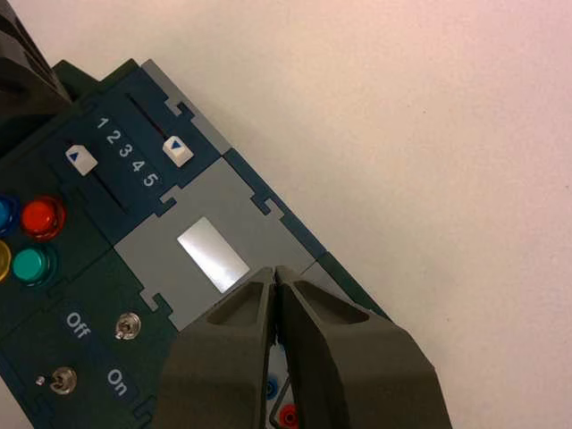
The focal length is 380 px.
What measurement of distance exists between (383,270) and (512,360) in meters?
0.123

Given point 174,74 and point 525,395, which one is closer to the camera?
point 525,395

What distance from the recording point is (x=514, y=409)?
31.5 cm

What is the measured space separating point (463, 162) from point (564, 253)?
113 mm

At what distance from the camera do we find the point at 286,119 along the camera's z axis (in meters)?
0.366

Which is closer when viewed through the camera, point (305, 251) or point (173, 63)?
point (305, 251)

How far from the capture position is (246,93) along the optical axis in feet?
1.218

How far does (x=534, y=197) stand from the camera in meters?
0.355

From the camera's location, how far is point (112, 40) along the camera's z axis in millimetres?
381

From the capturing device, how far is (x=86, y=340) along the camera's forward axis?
23.7 centimetres

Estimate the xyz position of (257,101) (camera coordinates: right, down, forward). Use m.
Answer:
(-0.028, -0.110, 0.370)

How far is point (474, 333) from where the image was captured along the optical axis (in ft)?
1.074

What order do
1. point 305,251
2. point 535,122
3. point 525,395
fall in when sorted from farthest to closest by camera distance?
1. point 535,122
2. point 525,395
3. point 305,251

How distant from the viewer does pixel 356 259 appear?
1.109 feet

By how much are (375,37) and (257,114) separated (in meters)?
0.145

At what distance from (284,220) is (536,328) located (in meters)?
0.237

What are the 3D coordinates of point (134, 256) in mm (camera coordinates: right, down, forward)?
(-103, 29, 249)

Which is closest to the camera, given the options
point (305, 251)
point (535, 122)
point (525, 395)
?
point (305, 251)

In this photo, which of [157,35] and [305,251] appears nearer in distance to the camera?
[305,251]

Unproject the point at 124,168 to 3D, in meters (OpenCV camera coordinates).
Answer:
(-0.115, -0.033, 0.261)

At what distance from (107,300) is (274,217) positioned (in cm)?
12.5

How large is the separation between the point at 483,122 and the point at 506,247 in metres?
0.117

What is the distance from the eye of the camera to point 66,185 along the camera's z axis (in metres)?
0.257
